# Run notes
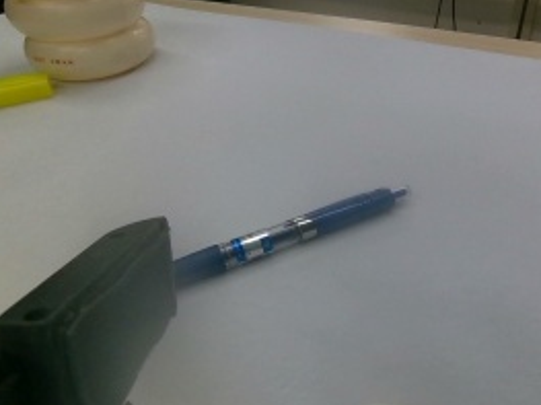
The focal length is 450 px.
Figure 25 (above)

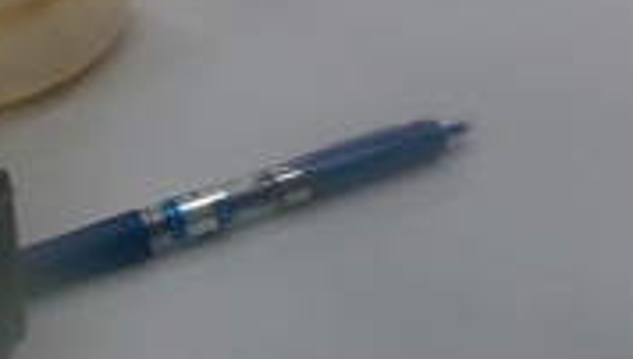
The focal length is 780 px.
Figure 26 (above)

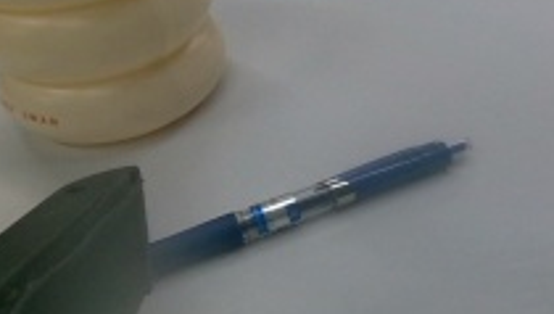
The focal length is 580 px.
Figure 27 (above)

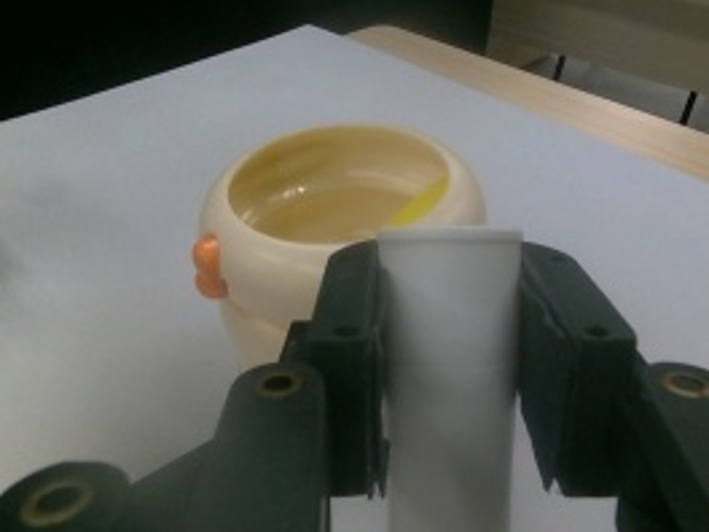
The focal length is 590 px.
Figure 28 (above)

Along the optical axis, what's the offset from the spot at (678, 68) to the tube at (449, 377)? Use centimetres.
-123.7

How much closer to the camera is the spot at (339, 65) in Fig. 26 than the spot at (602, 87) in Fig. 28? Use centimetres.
161.7

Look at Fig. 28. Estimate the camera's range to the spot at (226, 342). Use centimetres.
28.5

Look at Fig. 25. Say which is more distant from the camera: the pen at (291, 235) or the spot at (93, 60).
spot at (93, 60)

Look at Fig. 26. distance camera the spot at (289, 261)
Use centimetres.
19.3

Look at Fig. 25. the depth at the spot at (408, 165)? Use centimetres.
24.4

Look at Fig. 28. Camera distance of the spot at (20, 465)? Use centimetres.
24.5

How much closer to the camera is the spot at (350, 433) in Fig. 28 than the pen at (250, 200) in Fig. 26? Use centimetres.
12.3

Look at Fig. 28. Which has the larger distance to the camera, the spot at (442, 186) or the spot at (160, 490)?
spot at (442, 186)

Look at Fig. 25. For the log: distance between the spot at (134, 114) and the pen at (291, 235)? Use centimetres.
18.3

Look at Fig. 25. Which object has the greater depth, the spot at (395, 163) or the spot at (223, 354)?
spot at (395, 163)

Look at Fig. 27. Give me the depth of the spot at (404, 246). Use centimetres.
19.7

